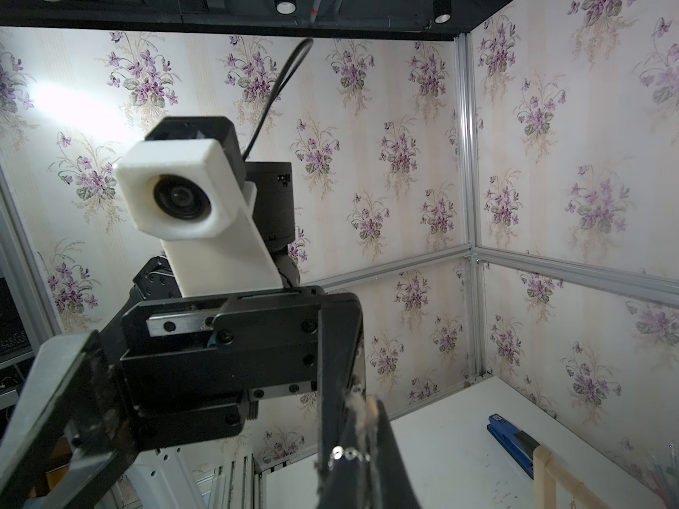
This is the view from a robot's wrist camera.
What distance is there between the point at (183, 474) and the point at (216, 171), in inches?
18.9 inches
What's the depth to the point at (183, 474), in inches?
16.7 inches
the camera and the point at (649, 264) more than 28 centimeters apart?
yes
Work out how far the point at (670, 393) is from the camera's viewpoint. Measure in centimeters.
46.4 centimeters
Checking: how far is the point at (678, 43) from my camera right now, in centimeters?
39.1 centimeters
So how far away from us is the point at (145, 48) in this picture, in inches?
23.0 inches
